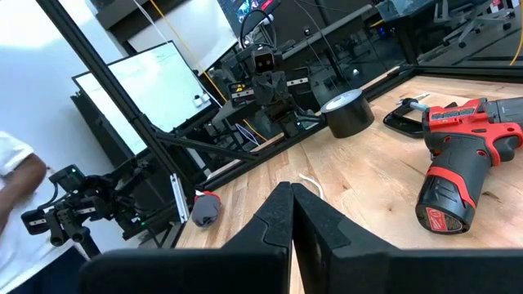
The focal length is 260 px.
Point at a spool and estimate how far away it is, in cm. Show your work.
Pixel: (347, 113)
Edges: (327, 124), (367, 103)
Size in pixels = sqrt((367 - 327)^2 + (124 - 103)^2) = 45 px
Real size: about 9.9 cm
Depth = focal length * real size / size in pixels = 260 * 9.9 / 45 = 57.2 cm
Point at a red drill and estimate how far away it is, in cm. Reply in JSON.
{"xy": [472, 133], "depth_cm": 31.0}
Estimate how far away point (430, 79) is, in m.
0.64
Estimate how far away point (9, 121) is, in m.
2.36
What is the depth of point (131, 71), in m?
2.83
